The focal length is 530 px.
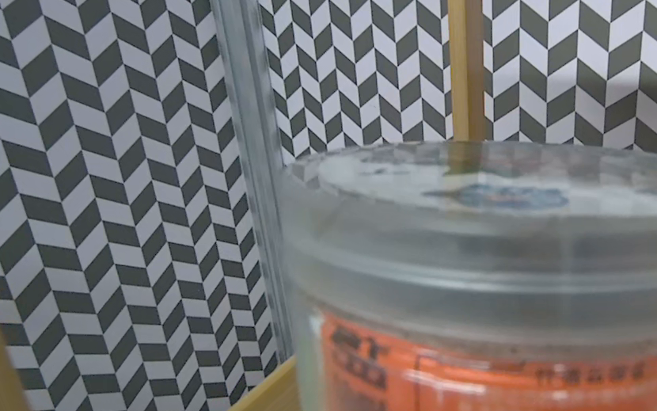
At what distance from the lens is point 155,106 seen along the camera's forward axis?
0.58 m

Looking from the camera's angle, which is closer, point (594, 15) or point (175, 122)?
point (594, 15)

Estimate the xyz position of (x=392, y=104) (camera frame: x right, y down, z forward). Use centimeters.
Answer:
(6.8, -9.3, 53.2)

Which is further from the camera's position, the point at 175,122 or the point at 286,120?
the point at 286,120

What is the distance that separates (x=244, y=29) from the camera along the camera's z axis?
23.89 inches

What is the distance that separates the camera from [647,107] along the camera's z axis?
354 millimetres

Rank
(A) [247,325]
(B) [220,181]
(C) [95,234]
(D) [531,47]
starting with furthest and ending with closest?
(A) [247,325]
(B) [220,181]
(C) [95,234]
(D) [531,47]

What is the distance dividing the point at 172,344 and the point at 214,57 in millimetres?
285

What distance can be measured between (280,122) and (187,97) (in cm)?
10.4

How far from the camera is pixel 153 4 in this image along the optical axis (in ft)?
1.84

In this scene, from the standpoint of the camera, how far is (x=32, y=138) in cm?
51.5

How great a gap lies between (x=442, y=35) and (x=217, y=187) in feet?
0.99

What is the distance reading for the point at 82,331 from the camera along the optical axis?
0.57 m

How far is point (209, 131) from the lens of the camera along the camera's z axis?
2.025 ft

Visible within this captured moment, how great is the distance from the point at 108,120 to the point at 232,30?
5.65 inches

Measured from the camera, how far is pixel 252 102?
24.61 inches

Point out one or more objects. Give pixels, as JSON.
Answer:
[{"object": "seed container", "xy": [524, 366]}]

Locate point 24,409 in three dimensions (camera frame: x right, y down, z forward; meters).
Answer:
(-0.055, 0.037, 0.124)
